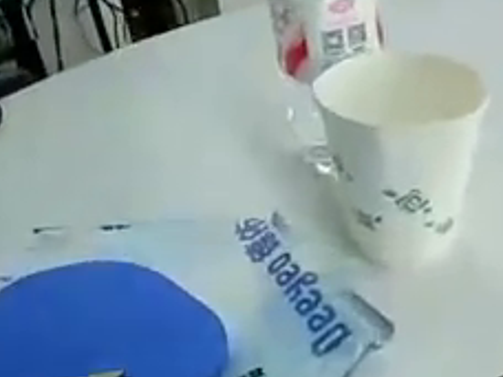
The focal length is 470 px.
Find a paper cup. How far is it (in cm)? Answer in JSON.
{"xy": [400, 111], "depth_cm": 22.4}
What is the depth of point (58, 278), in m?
0.176
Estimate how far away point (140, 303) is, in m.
0.177
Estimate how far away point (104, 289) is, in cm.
17.8
